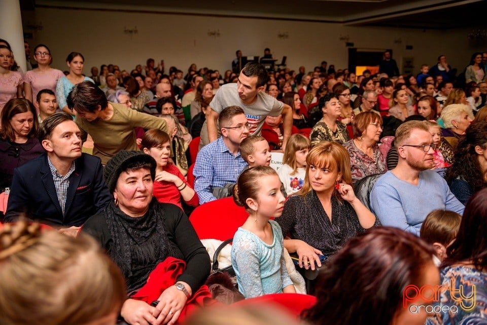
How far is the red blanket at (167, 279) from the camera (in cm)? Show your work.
Opposite edges: (135, 299), (179, 259)
Actual size ≈ 26.1 cm
Size in pixels = sqrt((179 - 135)^2 + (299 - 259)^2) = 59 px
Focal length ≈ 400 px
Depth = focal length * actual size / size in pixels = 400 * 26.1 / 59 = 176.9 cm
